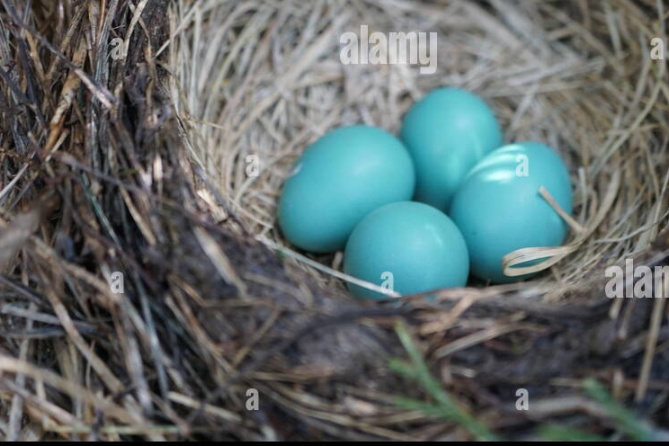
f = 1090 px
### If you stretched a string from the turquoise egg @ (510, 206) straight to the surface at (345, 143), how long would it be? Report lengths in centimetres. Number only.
3.4

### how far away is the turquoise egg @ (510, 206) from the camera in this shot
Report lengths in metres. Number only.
0.206

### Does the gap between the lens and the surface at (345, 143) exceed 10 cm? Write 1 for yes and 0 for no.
1

